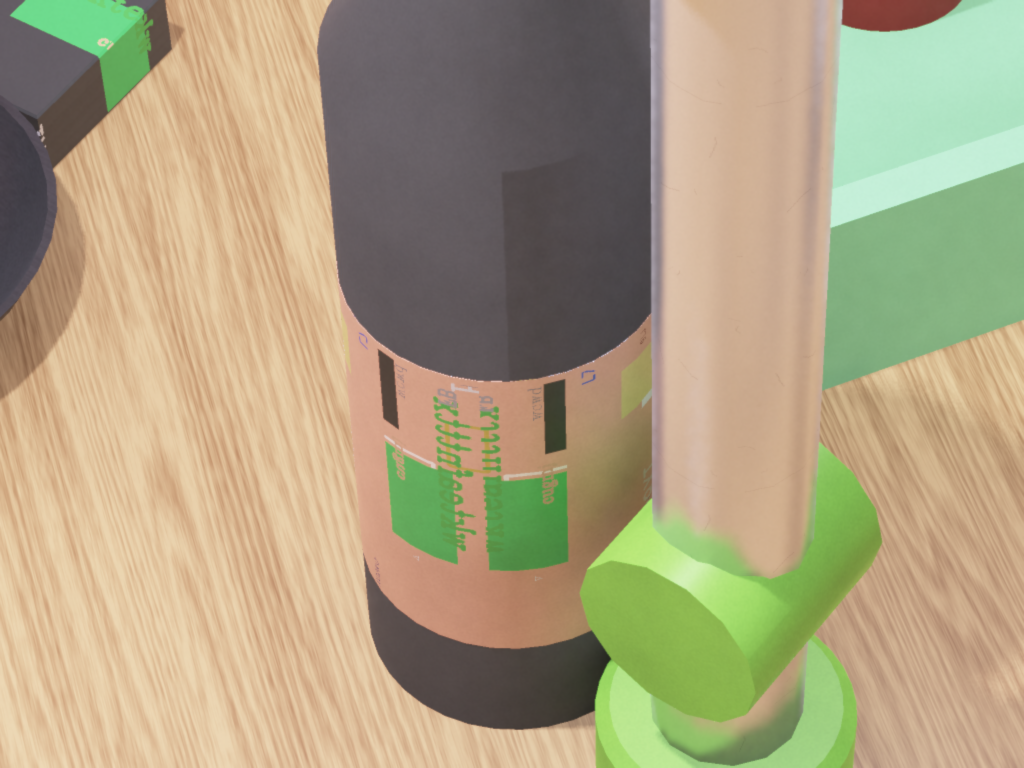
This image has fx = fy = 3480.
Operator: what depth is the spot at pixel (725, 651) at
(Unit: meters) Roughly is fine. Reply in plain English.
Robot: The distance from the camera to the spot at pixel (725, 651) comes out to 0.89m.
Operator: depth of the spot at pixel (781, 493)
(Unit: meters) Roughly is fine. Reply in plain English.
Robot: The spot at pixel (781, 493) has a depth from the camera of 0.87m.
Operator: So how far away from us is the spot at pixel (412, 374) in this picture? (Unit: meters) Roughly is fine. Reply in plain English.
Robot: The range from the camera to the spot at pixel (412, 374) is 0.90m.
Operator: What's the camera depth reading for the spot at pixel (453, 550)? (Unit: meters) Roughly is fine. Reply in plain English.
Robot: The distance between the lens and the spot at pixel (453, 550) is 0.95m.
